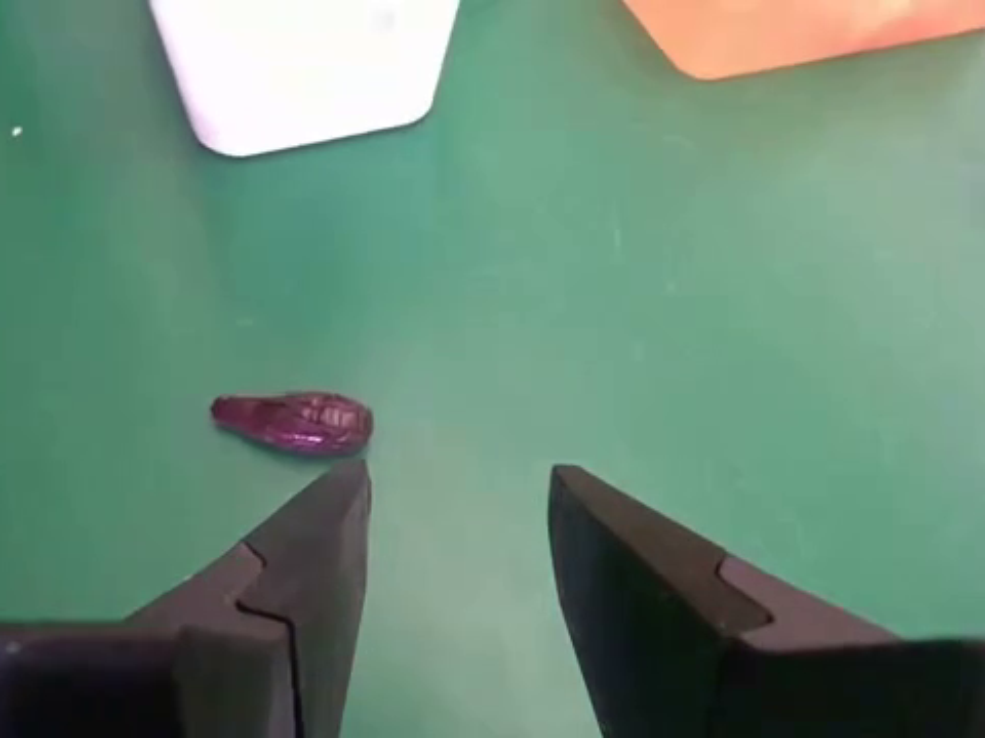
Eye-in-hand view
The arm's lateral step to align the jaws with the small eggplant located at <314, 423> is 4.3 cm to the left.
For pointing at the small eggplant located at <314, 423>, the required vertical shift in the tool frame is down.
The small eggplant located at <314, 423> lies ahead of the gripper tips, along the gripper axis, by 12.3 cm.
